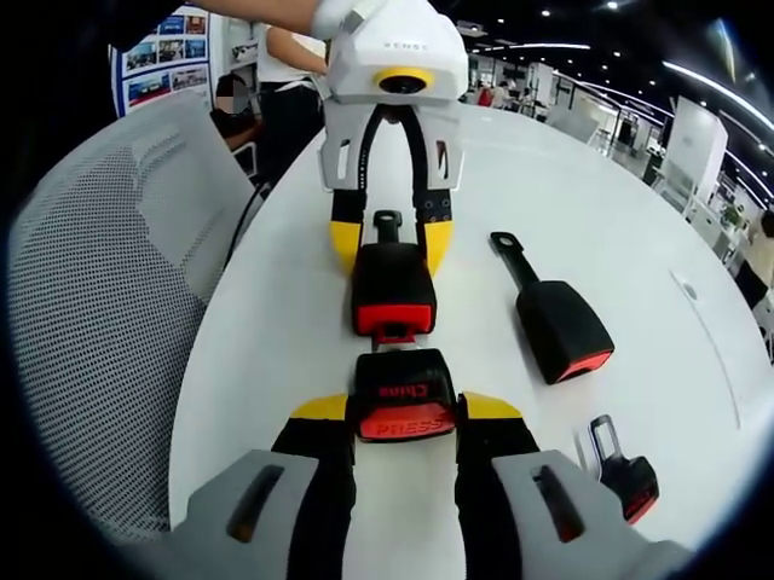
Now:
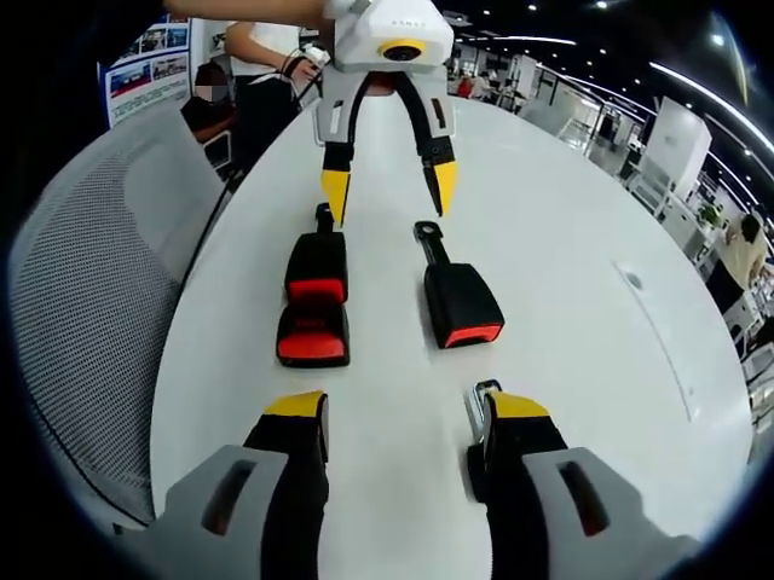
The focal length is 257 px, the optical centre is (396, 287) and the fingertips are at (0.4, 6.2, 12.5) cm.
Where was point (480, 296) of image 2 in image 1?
[587, 320]
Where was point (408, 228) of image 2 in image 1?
[481, 241]
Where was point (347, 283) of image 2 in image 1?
[436, 308]
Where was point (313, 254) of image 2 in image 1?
[384, 272]
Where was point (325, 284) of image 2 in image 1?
[408, 310]
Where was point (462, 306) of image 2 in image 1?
[571, 332]
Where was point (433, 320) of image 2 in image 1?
[534, 349]
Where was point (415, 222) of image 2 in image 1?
[490, 233]
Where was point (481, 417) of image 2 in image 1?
[596, 457]
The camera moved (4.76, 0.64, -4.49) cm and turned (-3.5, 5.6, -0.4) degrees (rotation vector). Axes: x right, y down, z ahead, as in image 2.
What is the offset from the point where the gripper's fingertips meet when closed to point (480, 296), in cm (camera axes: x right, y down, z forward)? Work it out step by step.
In image 1: (587, 320)
Lens distortion: too large to triangulate
Estimated depth ≈ 19.4 cm
Right of the camera ≈ 6.6 cm
Down from the camera ≈ 0.7 cm
Offset = (right, down, depth) - fingertips = (6.6, 0.7, 19.4) - (0.4, 6.2, 12.5) = (6.2, -5.5, 6.9) cm
If I closed now, would that point be between the fingertips? no
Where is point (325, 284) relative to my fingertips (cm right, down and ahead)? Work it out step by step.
In image 1: (408, 310)
Lens distortion: small
With the camera's turn undone = (408, 310) rotated by (3.5, -5.6, 0.4) degrees = (383, 294)
Disparity in x = 383 - 325 = 58 px
Pixels from centre = 383 - 396 = -13 px
Depth = (focal length * move right - pixels from centre * move ahead) / disparity = (257 * 4.76 - (-13) * (-4.49)) / 58 = (1223.32 - 58.37) / 58 = 1164.95 / 58 = 20.1 cm
Right of the camera = (x - centre x) * depth / focal length = (325 - 396) * 20.1 / 257 = -5.6 cm
Down from the camera = (y - centre y) * depth / focal length = (284 - 287) * 20.1 / 257 = -0.2 cm
Offset = (right, down, depth) - fingertips = (-5.6, -0.2, 20.1) - (0.4, 6.2, 12.5) = (-6.0, -6.4, 7.6) cm
If I closed now, would that point be between the fingertips? no
